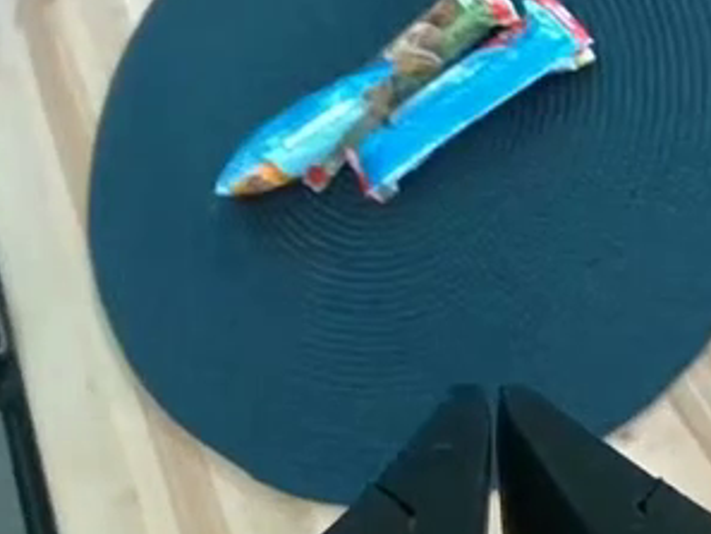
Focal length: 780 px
Input: Camera distance of pixel (x=39, y=156)?
Output: 510 mm
Input: Camera-wise, pixel (x=34, y=326) or pixel (x=398, y=283), which is closer?
Output: Pixel (x=398, y=283)
Input: By what amount is pixel (x=113, y=336) deeper than pixel (x=518, y=276)?
Output: 98 mm
Input: Quick one: depth of pixel (x=400, y=298)?
Output: 367 mm
Input: What's the distance from my viewpoint to pixel (x=310, y=463)?
Output: 364 mm
